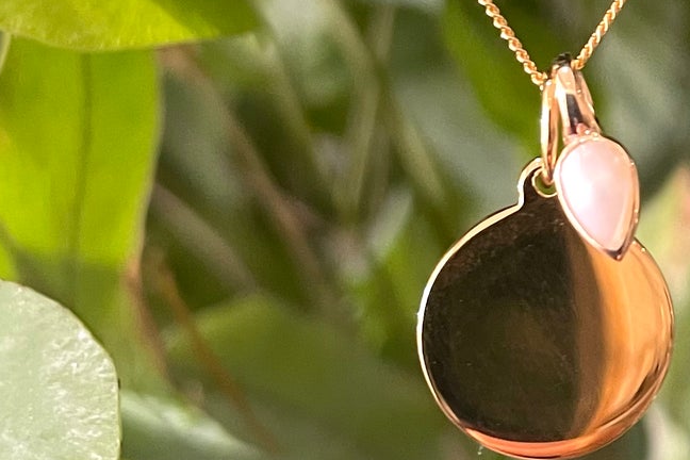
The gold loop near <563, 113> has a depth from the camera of 12.6 cm.
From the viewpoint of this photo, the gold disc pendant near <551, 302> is 12.2 cm away.
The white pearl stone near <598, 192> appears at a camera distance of 12.1 cm.
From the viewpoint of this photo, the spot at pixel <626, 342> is 12.2 cm away.
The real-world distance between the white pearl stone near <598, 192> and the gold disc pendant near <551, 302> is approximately 0.7 cm.
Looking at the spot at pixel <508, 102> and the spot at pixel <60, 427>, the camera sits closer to the spot at pixel <60, 427>.
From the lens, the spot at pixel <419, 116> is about 16.8 cm away.
